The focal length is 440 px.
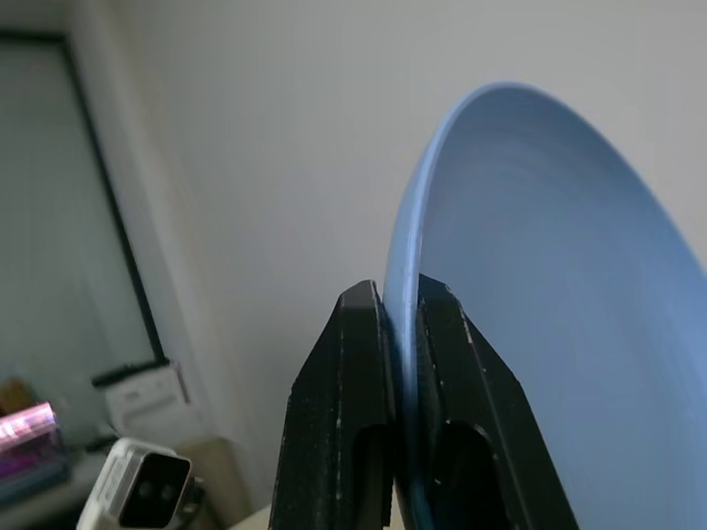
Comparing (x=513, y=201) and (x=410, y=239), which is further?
(x=513, y=201)

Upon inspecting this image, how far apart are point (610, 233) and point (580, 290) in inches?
1.20

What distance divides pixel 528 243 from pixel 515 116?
46mm

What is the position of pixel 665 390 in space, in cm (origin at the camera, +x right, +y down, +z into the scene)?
(13.0, 5.2, 17.8)

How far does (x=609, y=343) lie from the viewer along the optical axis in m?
0.181

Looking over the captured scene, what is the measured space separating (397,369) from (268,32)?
998 millimetres

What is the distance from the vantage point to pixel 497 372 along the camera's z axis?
0.066 m

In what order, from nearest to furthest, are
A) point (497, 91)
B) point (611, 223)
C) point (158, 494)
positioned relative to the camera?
point (497, 91)
point (611, 223)
point (158, 494)

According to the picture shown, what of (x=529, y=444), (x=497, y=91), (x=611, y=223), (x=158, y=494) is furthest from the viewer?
(x=158, y=494)

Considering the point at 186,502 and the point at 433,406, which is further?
the point at 186,502

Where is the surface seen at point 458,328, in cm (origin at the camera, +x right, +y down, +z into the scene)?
(1.8, 1.0, 7.2)

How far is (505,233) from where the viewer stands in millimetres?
153

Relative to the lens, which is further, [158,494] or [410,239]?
[158,494]

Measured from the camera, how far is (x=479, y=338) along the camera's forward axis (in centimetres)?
7.1

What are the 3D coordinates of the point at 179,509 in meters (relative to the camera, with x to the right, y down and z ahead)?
(-0.106, 0.152, 0.268)

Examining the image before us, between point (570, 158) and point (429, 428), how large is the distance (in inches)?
5.70

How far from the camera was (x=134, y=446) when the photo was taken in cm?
25.6

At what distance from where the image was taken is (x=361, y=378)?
65mm

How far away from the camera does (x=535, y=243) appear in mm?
164

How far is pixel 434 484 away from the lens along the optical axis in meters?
0.063

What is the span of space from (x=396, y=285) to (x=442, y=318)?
1.1 cm

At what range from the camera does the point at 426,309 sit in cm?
7.5

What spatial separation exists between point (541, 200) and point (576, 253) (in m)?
0.032
